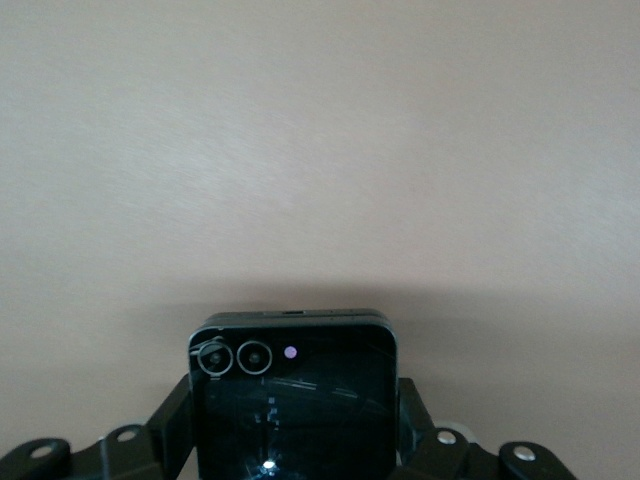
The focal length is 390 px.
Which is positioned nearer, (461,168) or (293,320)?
(293,320)

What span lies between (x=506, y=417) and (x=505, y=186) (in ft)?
0.39

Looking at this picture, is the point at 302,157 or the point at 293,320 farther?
the point at 302,157

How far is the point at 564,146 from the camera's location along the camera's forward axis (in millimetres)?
195

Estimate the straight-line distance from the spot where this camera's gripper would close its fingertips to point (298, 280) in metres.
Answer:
0.05

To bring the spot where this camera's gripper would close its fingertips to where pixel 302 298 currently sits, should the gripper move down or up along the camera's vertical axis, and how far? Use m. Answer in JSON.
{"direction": "up", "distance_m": 0.036}

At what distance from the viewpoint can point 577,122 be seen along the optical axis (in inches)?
7.68

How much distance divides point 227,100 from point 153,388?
0.14 m

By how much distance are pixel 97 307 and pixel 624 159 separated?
0.27m

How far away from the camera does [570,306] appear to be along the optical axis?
0.652ft

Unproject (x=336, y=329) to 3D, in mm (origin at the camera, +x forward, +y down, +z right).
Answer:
(128, 28, 4)

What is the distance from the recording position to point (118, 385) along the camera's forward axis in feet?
0.60

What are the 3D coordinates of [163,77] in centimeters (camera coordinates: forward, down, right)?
(18.1, -7.8, -7.5)

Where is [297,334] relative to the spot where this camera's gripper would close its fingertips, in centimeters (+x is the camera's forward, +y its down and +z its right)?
(-3.6, -3.2, 0.2)

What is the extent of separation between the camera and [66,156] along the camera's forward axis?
0.587 feet

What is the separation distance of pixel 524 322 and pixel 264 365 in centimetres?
14.1

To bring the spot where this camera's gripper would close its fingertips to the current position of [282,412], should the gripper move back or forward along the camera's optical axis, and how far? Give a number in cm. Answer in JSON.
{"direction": "back", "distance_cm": 3.6}

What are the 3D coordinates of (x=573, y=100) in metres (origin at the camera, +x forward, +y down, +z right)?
(0.194, -0.073, 0.127)

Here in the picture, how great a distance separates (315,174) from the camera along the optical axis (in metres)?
0.19

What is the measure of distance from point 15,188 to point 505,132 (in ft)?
0.78

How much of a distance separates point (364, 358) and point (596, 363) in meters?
0.15

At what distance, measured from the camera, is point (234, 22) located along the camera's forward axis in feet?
0.60

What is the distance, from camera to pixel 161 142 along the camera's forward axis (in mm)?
182

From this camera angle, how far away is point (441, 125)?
0.19 m

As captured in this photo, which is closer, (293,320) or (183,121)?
(293,320)
